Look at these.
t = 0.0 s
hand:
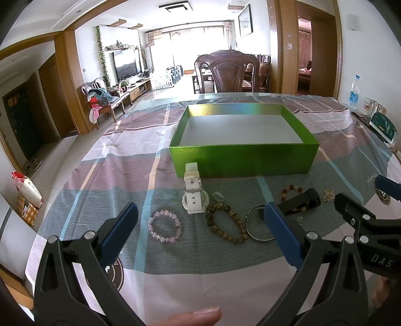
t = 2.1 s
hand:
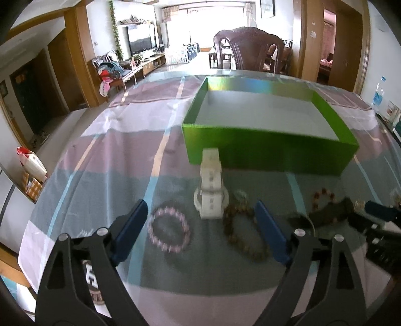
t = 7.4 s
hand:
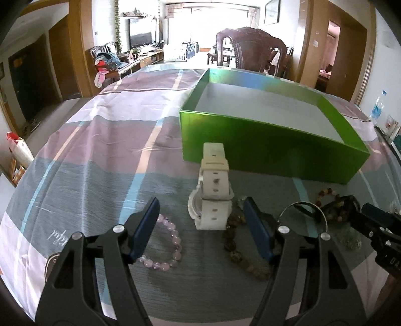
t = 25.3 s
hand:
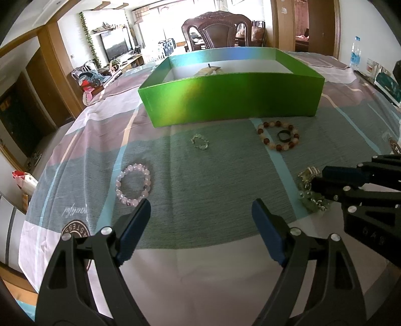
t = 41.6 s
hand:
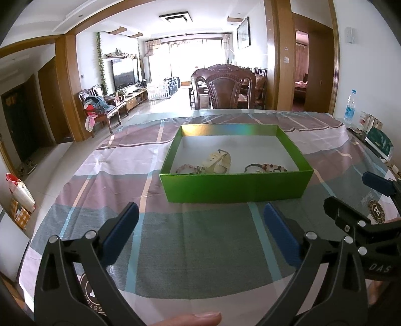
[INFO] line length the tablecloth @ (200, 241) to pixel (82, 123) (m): 3.32
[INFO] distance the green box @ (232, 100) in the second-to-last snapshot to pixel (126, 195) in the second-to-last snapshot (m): 0.18
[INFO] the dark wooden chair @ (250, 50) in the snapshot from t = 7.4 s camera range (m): 0.74
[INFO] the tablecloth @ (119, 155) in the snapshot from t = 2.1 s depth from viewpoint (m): 0.26
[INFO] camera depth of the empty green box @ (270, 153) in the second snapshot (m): 0.19
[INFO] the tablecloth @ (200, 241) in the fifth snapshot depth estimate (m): 0.22
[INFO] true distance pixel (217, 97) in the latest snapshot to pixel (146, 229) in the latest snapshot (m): 0.97
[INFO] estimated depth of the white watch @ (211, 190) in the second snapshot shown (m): 0.14
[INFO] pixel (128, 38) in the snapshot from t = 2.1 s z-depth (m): 2.72
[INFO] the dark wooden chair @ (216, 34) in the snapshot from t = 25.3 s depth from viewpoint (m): 0.74
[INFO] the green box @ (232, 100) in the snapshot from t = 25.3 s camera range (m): 0.20
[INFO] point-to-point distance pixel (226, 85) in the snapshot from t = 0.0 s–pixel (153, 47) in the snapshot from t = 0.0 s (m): 5.41
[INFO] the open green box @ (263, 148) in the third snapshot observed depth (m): 0.16
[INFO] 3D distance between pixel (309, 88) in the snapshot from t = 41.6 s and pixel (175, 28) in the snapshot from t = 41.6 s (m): 4.38
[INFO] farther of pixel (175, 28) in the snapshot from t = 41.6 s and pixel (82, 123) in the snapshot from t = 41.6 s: pixel (175, 28) in the snapshot from t = 41.6 s
